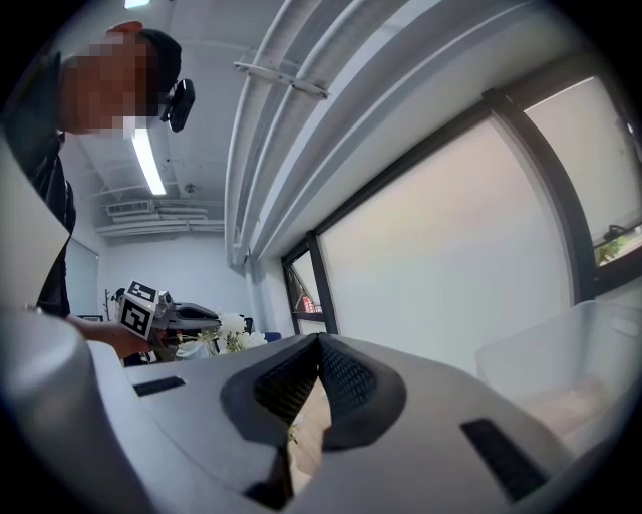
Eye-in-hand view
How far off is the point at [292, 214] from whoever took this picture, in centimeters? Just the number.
124.0
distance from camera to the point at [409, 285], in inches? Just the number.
31.7
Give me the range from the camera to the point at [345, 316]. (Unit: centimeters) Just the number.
128.6
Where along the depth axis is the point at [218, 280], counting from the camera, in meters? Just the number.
2.372
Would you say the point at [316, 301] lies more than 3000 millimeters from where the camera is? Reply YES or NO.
NO
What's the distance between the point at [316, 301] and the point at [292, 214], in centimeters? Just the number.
110.0
